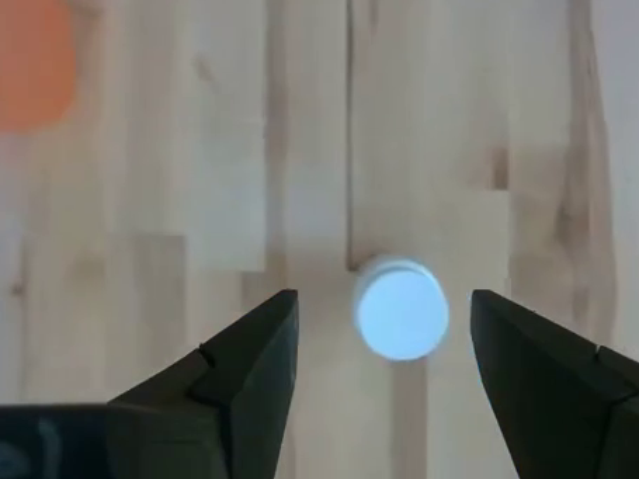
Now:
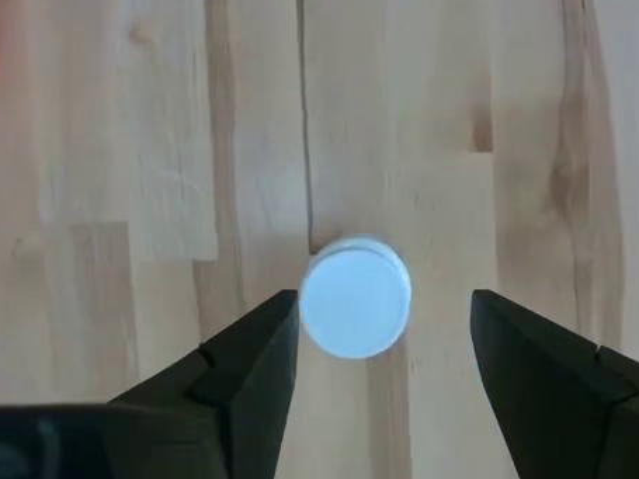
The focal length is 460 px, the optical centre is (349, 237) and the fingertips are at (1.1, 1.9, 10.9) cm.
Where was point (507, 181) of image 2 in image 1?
[520, 215]
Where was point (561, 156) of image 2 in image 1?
[566, 198]
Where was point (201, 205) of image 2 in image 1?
[252, 224]
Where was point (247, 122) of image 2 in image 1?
[298, 153]
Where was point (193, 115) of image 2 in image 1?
[249, 144]
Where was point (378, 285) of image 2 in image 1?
[423, 303]
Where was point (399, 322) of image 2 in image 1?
[436, 333]
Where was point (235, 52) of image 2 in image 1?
[290, 92]
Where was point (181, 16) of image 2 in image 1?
[244, 56]
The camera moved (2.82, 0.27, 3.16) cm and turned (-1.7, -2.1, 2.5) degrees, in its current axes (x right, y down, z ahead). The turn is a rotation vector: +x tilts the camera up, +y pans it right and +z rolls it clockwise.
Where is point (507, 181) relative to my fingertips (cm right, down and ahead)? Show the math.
Match in image 1: (520, 215)
Lens distortion: small
Corrected for the turn = (520, 215) rotated by (1.7, 2.1, -2.5) degrees = (538, 193)
Disparity in x = 538 - 507 = 31 px
Pixels from centre = 538 - 349 = 189 px
Depth = (focal length * move right - pixels from centre * move ahead) / disparity = (460 * 2.82 - 189 * 3.16) / 31 = (1297.2 - 597.24) / 31 = 699.96 / 31 = 22.6 cm
Right of the camera = (x - centre x) * depth / focal length = (507 - 349) * 22.6 / 460 = 7.8 cm
Down from the camera = (y - centre y) * depth / focal length = (181 - 237) * 22.6 / 460 = -2.8 cm
Offset = (right, down, depth) - fingertips = (7.8, -2.8, 22.6) - (1.1, 1.9, 10.9) = (6.7, -4.7, 11.7) cm
Would closing now pinch that exact spot? no
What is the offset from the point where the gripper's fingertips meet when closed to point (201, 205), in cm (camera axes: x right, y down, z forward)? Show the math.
Match in image 1: (252, 224)
Lens distortion: small
Corrected for the turn = (252, 224) rotated by (1.7, 2.1, -2.5) degrees = (269, 214)
Disparity in x = 269 - 201 = 68 px
Pixels from centre = 269 - 349 = -80 px
Depth = (focal length * move right - pixels from centre * move ahead) / disparity = (460 * 2.82 - (-80) * 3.16) / 68 = (1297.2 - (-252.8)) / 68 = 1550 / 68 = 22.8 cm
Right of the camera = (x - centre x) * depth / focal length = (201 - 349) * 22.8 / 460 = -7.3 cm
Down from the camera = (y - centre y) * depth / focal length = (205 - 237) * 22.8 / 460 = -1.6 cm
Offset = (right, down, depth) - fingertips = (-7.3, -1.6, 22.8) - (1.1, 1.9, 10.9) = (-8.4, -3.5, 11.9) cm
Would closing now pinch that exact spot? no
